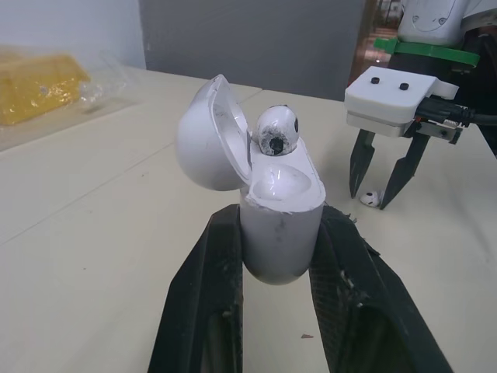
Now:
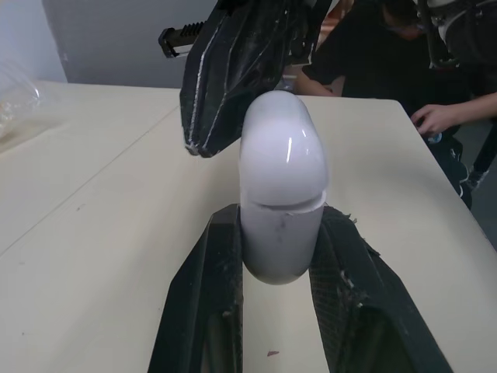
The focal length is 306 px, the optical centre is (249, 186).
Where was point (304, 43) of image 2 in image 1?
moved
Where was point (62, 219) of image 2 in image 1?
[131, 185]
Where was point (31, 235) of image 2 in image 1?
[104, 194]
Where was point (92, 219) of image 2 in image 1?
[156, 190]
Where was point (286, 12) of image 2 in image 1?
moved
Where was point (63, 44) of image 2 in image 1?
[149, 35]
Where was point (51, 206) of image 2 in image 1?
[123, 173]
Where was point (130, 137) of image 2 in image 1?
hidden
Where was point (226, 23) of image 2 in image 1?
moved
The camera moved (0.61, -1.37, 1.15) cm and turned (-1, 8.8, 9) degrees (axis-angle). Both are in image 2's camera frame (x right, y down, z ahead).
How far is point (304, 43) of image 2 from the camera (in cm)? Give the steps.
Match in image 1: it moved, so can't triangulate
Estimated depth ≈ 13.1 cm
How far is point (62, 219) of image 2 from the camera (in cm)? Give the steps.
Match in image 1: (131, 185)
Lens distortion: small
Without the rotation = (131, 185) rotated by (1, -8.8, -9) degrees = (74, 203)
Disparity in y = 203 − 219 = -16 px
Pixels from centre = 203 − 186 = 17 px
Depth = (focal length × move down − pixels from centre × move ahead) / disparity = (306 × (-1.37) − 17 × 1.15) / (-16) = (-419.22 − 19.55) / (-16) = -438.77 / (-16) = 27.4 cm
